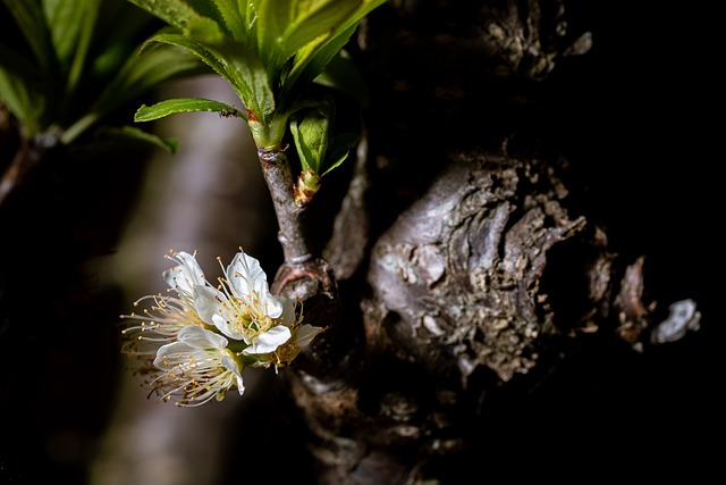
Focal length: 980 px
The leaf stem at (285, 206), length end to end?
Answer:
approx. 2 cm
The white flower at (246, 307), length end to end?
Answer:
approx. 2 cm
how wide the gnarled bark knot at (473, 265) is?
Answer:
approx. 4 cm
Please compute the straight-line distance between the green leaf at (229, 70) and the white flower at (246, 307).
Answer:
approx. 5 cm
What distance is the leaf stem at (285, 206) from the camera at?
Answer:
approx. 19 cm
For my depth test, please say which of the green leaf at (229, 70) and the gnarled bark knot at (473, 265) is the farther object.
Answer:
the gnarled bark knot
